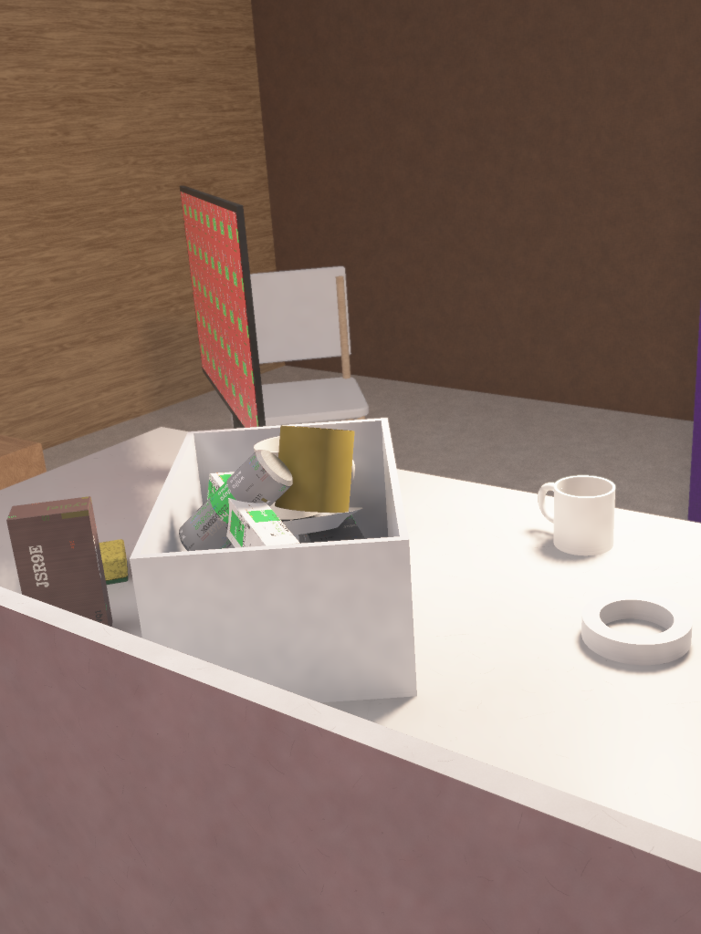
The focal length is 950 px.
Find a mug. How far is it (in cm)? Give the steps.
Position in the image: (581, 515)
Edge pixels: (576, 476), (576, 555)
Span in pixels = 555 − 476 = 79 px
True span ≈ 10.8 cm
Distance from the camera = focal length × true span ÷ span in pixels = 950 × 10.8 ÷ 79 = 129.9 cm
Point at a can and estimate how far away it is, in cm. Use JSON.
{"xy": [240, 486], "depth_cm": 100.5}
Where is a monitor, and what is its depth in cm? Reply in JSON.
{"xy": [224, 303], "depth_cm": 135.8}
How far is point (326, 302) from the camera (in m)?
3.287
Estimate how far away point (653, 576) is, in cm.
114.0
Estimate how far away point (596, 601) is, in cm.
104.5
